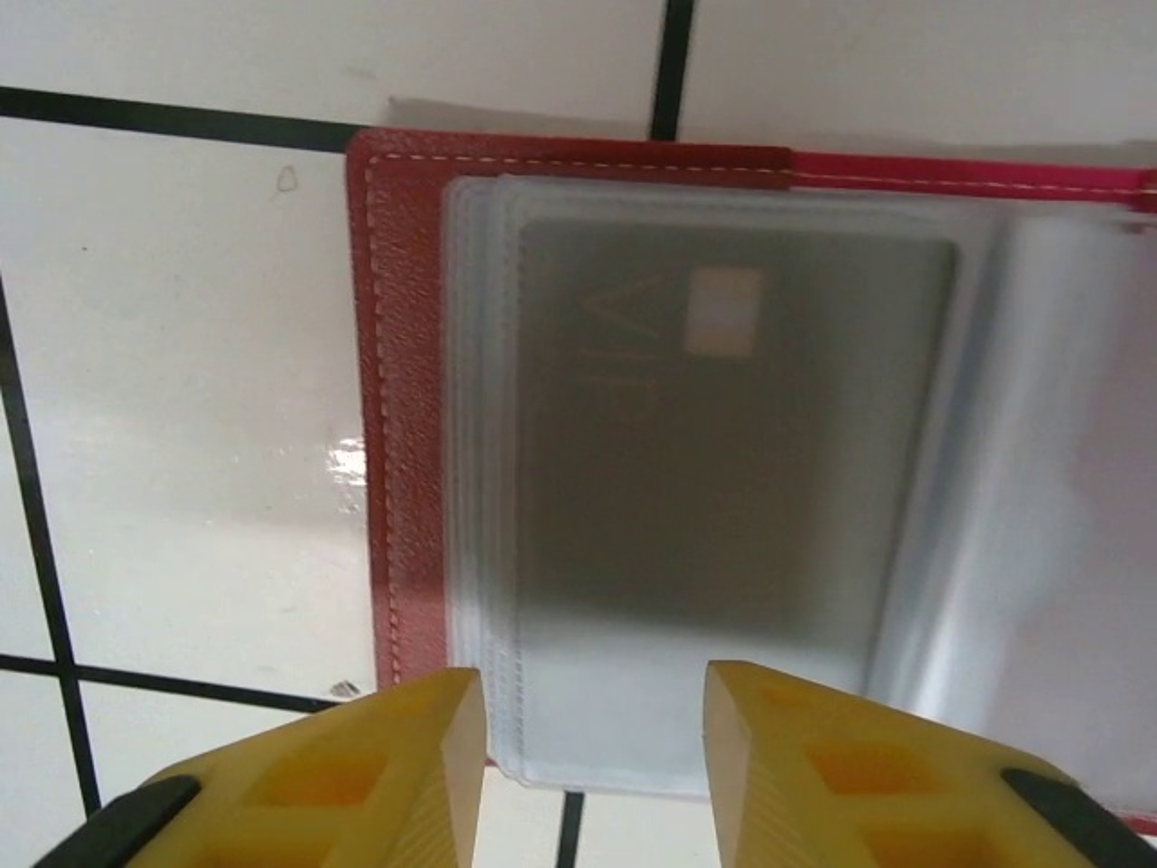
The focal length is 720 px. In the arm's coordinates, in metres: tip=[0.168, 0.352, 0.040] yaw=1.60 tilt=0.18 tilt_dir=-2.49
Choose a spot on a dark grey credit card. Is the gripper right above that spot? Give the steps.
Dark grey credit card: pixel (724, 471)
Where the gripper would land: (604, 625)
Offset right in the image ≈ 0.017 m
Offset up in the image ≈ 0.027 m
Image right, in the arm's axes = (cos(yaw), sin(yaw)) = (cos(1.60), sin(1.60)) = (-0.029, 1.000)
Image up, in the arm's axes = (-sin(yaw), cos(yaw)) = (-1.000, -0.029)
Move = offset right * image right + offset up * image up = 0.017 * (-0.029, 1.000) + 0.027 * (-1.000, -0.029) = (-0.027, 0.016) m
Target = tip + move = (0.168, 0.352) + (-0.027, 0.016) = (0.141, 0.368) m
Length of the move = sqrt((-0.027)^2 + 0.016^2) = 0.031 m
Lined up (within 0.02 m)? 0.031 >= 0.02, so no
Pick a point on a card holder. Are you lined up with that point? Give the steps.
Card holder: pixel (402, 416)
Where the gripper would land: (604, 625)
Offset right in the image ≈ -0.030 m
Offset up in the image ≈ 0.034 m
Image right, in the arm's axes = (cos(yaw), sin(yaw)) = (cos(1.60), sin(1.60)) = (-0.029, 1.000)
Image up, in the arm's axes = (-sin(yaw), cos(yaw)) = (-1.000, -0.029)
Move = offset right * image right + offset up * image up = -0.030 * (-0.029, 1.000) + 0.034 * (-1.000, -0.029) = (-0.033, -0.031) m
Target = tip + move = (0.168, 0.352) + (-0.033, -0.031) = (0.135, 0.321) m
Length of the move = sqrt((-0.033)^2 + (-0.031)^2) = 0.045 m
Lined up (within 0.02 m)? 0.045 >= 0.02, so no
